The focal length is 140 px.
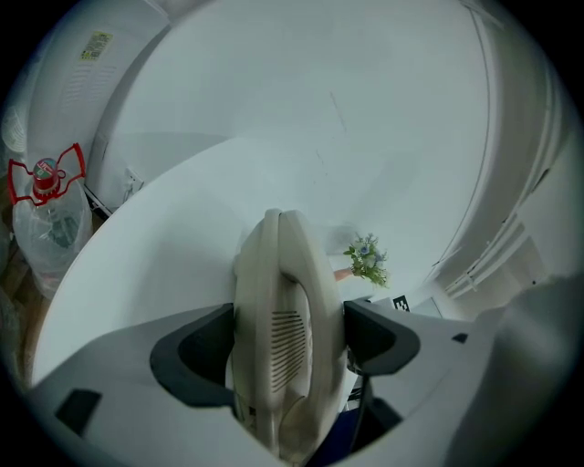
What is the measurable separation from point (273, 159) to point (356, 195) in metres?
0.355

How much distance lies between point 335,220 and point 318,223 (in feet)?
0.253

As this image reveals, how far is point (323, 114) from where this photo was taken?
0.317 m

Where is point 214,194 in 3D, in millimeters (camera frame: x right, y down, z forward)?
(-105, -55, 174)

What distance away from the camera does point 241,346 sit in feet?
0.297

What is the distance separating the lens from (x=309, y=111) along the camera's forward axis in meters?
0.310

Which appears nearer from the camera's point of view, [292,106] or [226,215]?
[226,215]

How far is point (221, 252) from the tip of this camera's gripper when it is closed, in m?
0.099

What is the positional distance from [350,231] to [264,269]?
0.646m

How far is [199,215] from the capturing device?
134 mm

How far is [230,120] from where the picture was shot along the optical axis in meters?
0.299

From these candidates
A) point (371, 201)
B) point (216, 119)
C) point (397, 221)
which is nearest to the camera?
point (216, 119)

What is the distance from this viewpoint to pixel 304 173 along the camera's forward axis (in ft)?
1.444

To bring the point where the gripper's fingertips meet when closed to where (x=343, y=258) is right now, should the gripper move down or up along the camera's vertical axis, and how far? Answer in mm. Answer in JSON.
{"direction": "down", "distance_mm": 90}

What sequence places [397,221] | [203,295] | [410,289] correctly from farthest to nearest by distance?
[410,289], [397,221], [203,295]

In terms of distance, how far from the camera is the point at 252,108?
0.938 ft

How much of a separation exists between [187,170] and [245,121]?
0.950 ft

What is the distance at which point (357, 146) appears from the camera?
0.388 m

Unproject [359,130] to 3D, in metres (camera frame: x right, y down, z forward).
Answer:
(0.218, -0.332, 0.353)

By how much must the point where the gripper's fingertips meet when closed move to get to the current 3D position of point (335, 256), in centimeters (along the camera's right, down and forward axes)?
(26.1, 8.1, 69.6)

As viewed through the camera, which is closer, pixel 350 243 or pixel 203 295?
pixel 203 295

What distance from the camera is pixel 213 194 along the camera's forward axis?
0.557 feet

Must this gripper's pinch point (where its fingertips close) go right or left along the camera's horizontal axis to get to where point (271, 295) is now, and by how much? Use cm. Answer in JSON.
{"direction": "left", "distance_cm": 2.2}

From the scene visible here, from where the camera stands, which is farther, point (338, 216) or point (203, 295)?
point (338, 216)

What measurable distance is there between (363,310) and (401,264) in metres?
1.444

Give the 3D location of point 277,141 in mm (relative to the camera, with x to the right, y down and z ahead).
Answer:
(-38, -273, 360)

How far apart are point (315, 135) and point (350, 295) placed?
1.589 m
